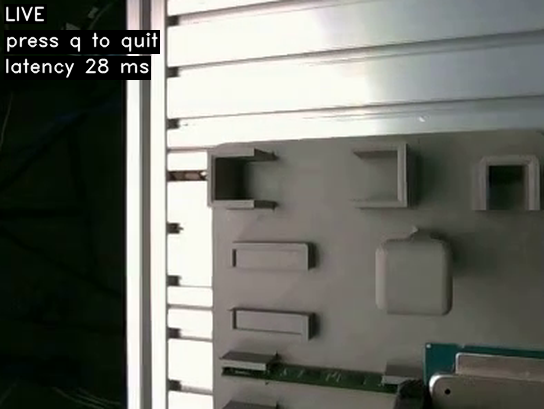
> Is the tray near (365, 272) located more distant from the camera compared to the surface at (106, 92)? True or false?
false
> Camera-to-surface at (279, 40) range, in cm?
about 37.0cm
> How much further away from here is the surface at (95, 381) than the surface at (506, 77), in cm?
about 104.7cm
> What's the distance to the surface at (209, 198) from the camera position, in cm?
about 35.0cm
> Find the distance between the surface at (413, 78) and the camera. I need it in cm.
about 33.7cm
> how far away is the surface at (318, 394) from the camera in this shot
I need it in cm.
about 35.1cm
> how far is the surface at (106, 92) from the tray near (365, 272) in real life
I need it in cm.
about 115.0cm
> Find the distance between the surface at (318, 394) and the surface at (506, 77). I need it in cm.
about 22.4cm
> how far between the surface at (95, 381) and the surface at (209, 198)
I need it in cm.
about 118.2cm
